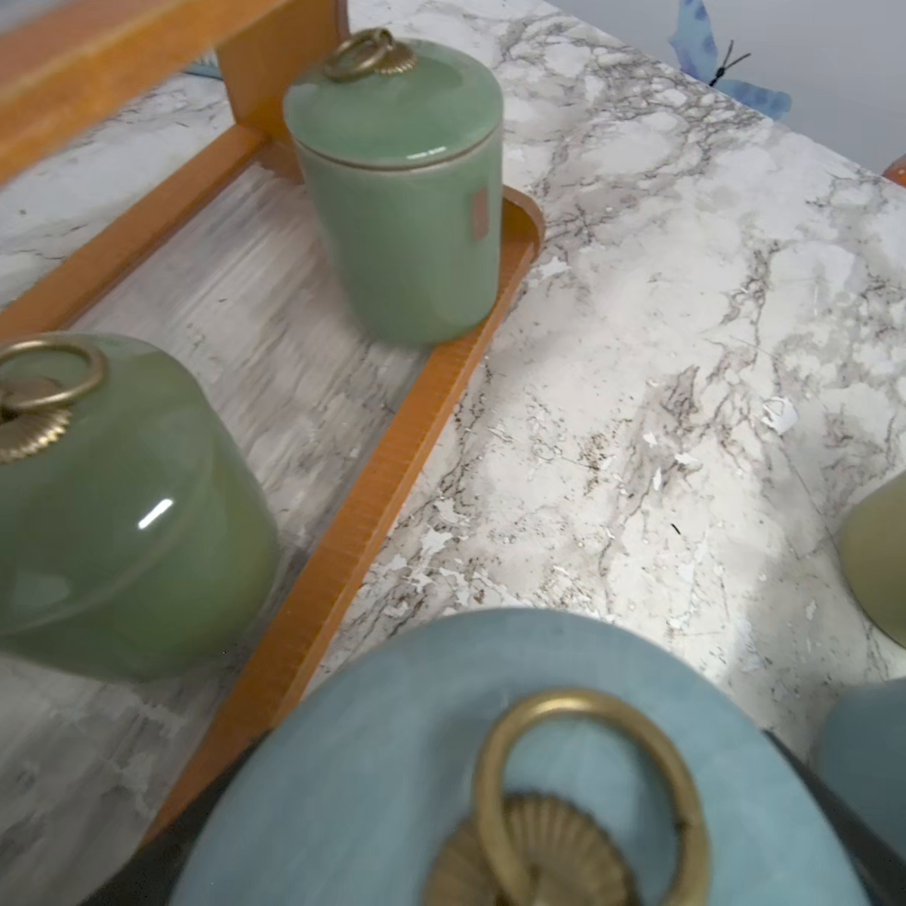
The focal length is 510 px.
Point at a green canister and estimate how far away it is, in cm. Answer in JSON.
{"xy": [391, 115], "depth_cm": 16.6}
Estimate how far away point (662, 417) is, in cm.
26.5
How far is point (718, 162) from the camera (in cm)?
39.1
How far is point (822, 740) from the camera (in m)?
0.197
